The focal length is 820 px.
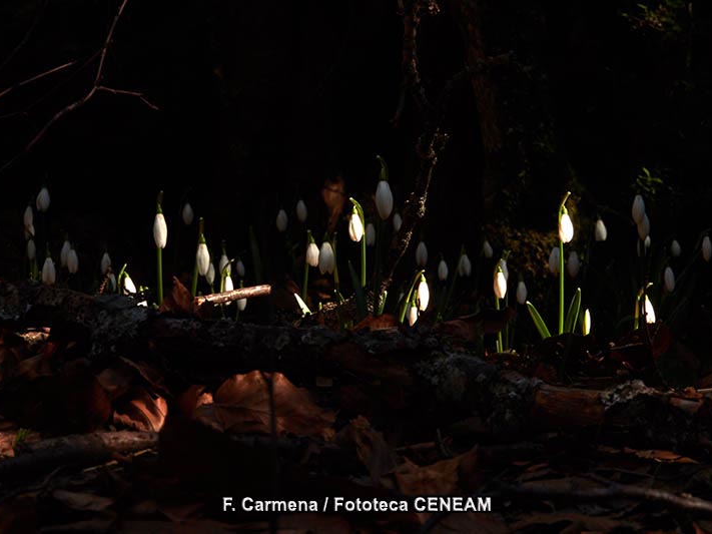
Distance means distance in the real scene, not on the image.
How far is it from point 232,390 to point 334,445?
0.95 ft

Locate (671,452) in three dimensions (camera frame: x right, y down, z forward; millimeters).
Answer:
(620, 364, 1602)

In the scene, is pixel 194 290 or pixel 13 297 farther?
pixel 194 290

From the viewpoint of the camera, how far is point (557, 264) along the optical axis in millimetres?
3613

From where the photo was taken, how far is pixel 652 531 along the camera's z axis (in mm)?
1269

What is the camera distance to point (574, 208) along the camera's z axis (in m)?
4.47

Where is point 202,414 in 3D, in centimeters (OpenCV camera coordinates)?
(-30, 29, 158)

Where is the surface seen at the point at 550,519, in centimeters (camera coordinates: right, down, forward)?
(30, 40, 128)

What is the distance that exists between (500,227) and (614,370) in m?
2.05

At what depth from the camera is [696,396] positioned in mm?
1780

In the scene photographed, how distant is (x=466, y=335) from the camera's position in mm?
2347

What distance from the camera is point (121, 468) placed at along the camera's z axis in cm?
140

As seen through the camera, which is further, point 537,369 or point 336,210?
point 336,210

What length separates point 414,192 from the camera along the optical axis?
2922mm

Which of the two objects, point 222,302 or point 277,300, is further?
point 277,300

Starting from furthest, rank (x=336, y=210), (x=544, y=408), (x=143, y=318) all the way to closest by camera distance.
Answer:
(x=336, y=210)
(x=143, y=318)
(x=544, y=408)

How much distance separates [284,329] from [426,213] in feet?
10.8

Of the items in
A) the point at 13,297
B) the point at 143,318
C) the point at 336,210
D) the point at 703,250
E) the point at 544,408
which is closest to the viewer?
the point at 544,408

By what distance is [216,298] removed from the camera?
2.64 meters

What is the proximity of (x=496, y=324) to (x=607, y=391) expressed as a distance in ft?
2.15

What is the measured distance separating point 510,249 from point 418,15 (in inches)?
75.8

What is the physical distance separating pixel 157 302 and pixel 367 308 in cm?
116

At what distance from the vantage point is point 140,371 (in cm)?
174
